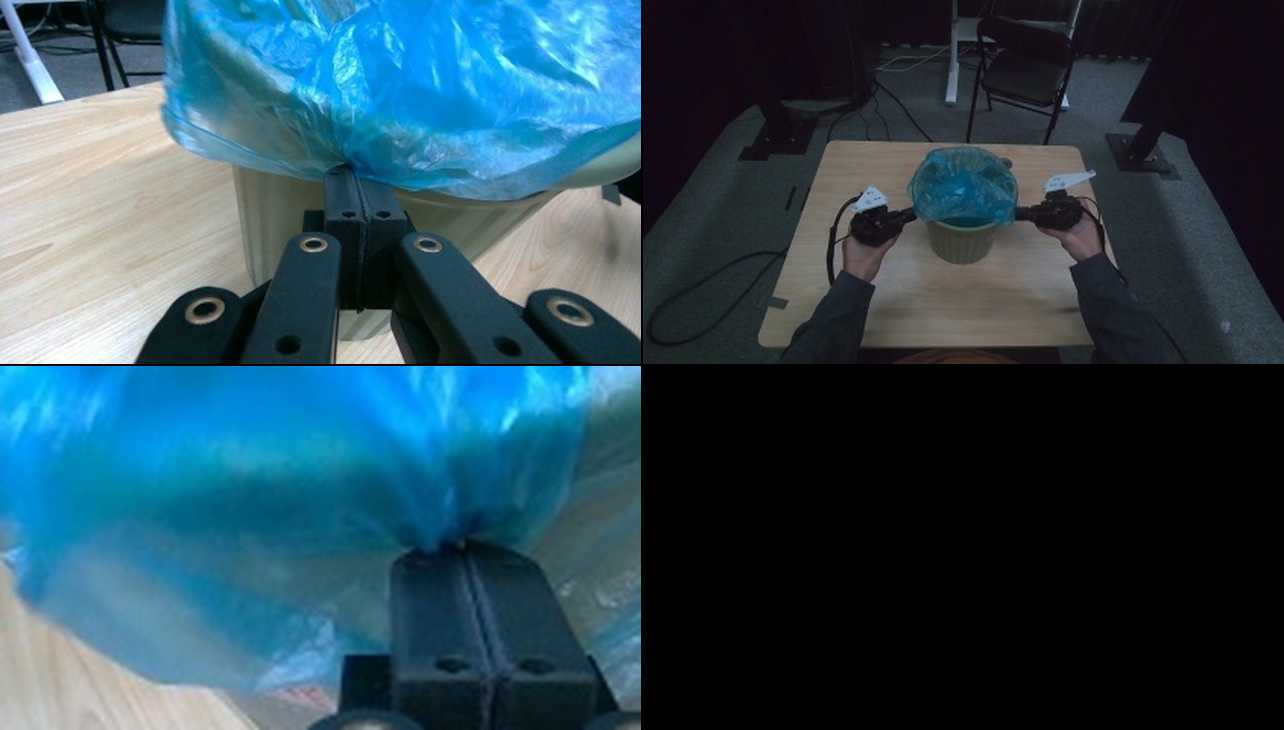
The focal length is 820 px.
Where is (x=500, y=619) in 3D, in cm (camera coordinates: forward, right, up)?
(8.5, 1.9, -0.8)

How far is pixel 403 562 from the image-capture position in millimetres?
101

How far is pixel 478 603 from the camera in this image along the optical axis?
9.0 centimetres

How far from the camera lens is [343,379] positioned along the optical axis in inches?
3.84

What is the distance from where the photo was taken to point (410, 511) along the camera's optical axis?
0.099m

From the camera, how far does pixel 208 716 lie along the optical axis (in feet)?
0.990

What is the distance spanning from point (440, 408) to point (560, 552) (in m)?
0.043

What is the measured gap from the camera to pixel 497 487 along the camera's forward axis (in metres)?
0.100

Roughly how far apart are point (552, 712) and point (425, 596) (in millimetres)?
22

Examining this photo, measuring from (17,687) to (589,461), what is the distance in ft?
0.941

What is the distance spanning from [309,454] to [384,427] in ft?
0.034

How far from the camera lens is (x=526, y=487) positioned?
101mm

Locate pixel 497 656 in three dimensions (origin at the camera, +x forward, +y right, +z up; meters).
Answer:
(0.078, 0.017, -0.011)

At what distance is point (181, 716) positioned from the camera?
0.304 metres

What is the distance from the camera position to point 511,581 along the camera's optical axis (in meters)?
0.093

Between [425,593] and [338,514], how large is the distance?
0.015 m

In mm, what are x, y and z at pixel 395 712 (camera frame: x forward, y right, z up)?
(74, 7, -15)
